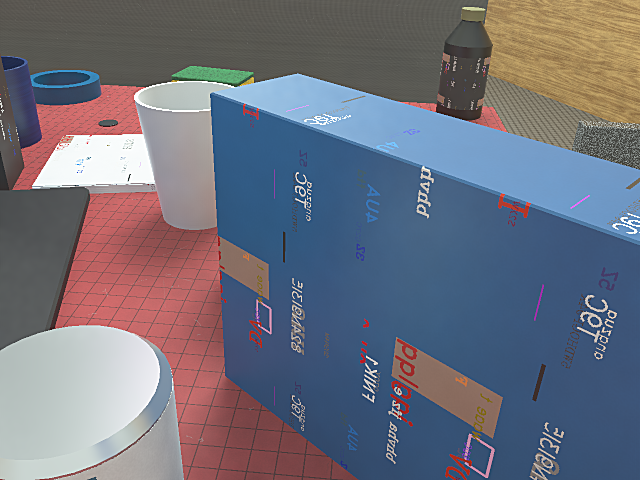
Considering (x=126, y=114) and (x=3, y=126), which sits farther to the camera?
(x=126, y=114)

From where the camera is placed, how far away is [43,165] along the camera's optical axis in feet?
2.144

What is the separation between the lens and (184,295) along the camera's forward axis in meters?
0.451

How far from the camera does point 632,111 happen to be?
121.14 inches

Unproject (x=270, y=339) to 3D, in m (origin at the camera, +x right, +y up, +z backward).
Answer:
(-0.026, -0.053, -0.325)

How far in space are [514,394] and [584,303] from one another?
0.050 m

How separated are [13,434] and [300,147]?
0.149m

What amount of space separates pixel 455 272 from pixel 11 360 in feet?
0.537

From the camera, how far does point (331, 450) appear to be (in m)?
0.320

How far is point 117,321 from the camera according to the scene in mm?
421

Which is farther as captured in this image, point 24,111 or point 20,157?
point 24,111

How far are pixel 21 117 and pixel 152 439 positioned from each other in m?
0.589

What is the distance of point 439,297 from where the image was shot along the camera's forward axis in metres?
0.232

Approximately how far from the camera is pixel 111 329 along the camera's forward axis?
0.237 m

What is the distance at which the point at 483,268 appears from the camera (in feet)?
0.700

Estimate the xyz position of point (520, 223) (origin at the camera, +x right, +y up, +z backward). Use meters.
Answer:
(0.065, 0.005, -0.197)

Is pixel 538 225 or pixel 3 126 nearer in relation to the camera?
pixel 538 225
